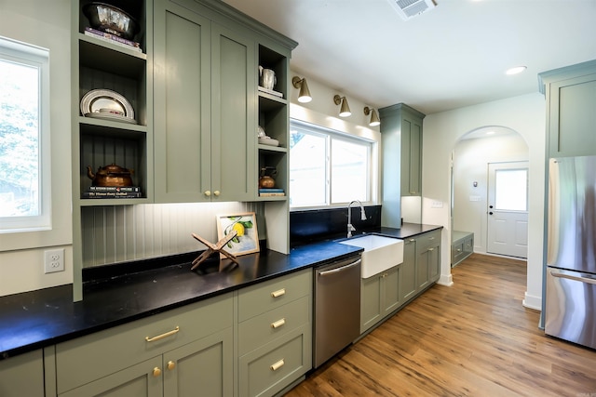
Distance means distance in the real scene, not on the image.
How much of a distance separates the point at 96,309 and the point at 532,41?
131 inches

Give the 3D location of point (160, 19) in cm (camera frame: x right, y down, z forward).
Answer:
(-75, -99, 134)

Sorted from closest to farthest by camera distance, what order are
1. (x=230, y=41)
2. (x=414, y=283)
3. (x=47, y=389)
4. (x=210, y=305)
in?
(x=47, y=389) → (x=210, y=305) → (x=230, y=41) → (x=414, y=283)

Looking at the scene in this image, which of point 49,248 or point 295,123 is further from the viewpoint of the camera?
point 295,123

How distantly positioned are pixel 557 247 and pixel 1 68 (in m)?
4.21

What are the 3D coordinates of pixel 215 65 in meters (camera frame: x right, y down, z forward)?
(-0.52, -0.84, 1.55)

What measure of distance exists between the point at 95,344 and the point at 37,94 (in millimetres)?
1352

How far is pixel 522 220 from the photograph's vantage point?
488 cm

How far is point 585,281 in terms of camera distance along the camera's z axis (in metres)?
2.13

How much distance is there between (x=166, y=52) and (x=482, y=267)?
554 centimetres

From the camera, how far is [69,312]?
105 cm

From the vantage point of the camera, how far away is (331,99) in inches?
111

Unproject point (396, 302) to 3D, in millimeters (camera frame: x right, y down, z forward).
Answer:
(1082, 1149, 2697)

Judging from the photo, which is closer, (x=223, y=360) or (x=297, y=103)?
(x=223, y=360)

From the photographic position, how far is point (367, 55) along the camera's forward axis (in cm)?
213

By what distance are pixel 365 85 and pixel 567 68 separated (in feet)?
5.90

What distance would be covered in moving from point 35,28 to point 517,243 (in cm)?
706

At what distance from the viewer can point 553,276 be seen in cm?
229

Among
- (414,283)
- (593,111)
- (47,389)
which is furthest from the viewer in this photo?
(414,283)

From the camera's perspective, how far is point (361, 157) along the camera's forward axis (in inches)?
136

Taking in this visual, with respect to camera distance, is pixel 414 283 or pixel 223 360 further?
pixel 414 283

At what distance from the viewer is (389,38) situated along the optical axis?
1.89m

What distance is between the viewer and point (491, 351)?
213cm
